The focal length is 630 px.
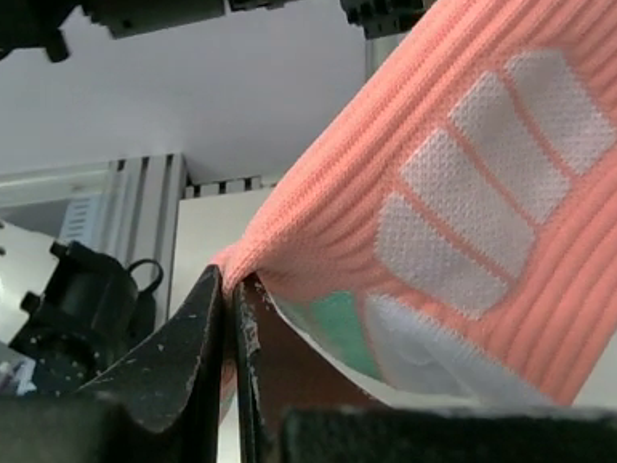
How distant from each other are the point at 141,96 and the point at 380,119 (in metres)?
0.596

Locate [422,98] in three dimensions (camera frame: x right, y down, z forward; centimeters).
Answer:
(2.3, -2.7, 12.8)

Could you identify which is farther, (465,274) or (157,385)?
(465,274)

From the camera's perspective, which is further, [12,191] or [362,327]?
[12,191]

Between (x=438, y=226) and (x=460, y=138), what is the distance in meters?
0.021

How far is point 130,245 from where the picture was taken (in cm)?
64.0

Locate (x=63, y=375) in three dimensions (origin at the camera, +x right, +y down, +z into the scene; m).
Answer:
(-0.170, 0.101, 0.428)

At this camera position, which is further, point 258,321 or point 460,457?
point 258,321

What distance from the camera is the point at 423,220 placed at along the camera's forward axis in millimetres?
142

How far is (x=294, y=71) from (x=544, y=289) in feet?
1.779

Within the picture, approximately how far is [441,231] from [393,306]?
0.076ft

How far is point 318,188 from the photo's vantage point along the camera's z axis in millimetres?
127

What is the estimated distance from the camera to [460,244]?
0.149 metres

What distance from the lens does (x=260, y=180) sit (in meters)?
0.736

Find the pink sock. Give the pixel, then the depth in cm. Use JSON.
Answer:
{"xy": [486, 172], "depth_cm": 14.4}

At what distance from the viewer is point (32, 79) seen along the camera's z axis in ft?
2.109

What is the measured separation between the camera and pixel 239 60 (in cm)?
65.2

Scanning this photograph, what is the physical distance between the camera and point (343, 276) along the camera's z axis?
148mm
